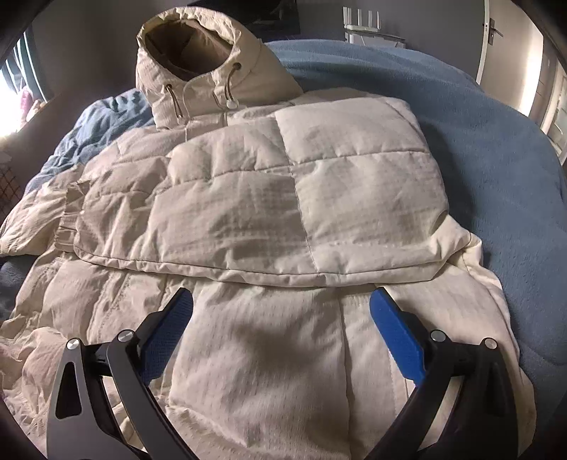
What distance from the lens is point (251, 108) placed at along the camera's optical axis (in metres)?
0.27

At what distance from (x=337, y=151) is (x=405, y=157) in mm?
62

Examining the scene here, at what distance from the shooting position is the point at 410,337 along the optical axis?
6.5 cm

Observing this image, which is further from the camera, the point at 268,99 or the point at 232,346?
the point at 268,99

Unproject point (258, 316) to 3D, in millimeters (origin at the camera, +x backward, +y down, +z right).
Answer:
(-121, 49, -15)

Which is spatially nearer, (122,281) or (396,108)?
(122,281)

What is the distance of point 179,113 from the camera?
0.28m

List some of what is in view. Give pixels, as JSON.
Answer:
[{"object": "blue fleece blanket", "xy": [496, 177]}]

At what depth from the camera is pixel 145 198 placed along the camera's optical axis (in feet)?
0.61

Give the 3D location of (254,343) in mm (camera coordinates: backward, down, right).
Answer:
(-110, 62, -16)

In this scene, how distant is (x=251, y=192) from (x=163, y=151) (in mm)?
195

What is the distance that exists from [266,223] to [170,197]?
0.10 meters

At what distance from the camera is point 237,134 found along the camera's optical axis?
21.2 centimetres

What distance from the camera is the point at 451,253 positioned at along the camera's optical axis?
0.12 metres

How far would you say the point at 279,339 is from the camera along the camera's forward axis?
111mm

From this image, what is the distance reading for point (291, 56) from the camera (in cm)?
39.7

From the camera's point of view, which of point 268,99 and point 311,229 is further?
point 268,99

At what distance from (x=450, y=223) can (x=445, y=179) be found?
0.336ft
